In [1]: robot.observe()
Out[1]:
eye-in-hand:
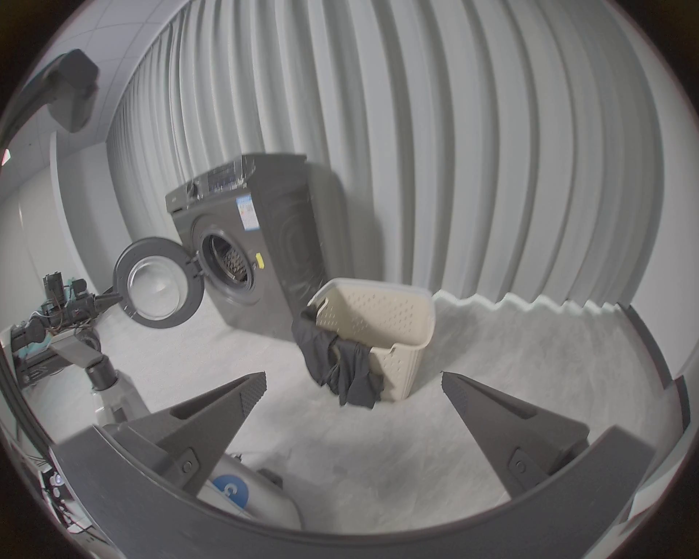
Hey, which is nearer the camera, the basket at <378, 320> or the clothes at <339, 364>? the clothes
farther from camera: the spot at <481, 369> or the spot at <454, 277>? the spot at <454, 277>
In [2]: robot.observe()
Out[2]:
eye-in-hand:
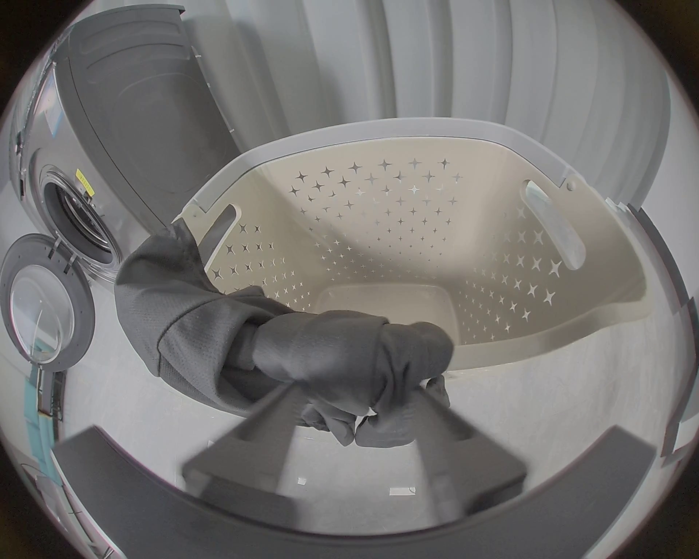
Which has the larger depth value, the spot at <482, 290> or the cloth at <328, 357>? the spot at <482, 290>
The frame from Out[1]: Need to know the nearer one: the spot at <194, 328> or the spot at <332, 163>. the spot at <332, 163>
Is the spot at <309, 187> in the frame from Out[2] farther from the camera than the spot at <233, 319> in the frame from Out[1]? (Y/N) N
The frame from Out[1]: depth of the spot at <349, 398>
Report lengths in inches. approx. 21.2 in
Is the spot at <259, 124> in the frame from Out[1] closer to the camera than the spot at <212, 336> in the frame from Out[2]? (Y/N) N
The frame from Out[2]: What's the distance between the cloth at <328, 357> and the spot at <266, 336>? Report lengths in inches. approx. 1.4 in
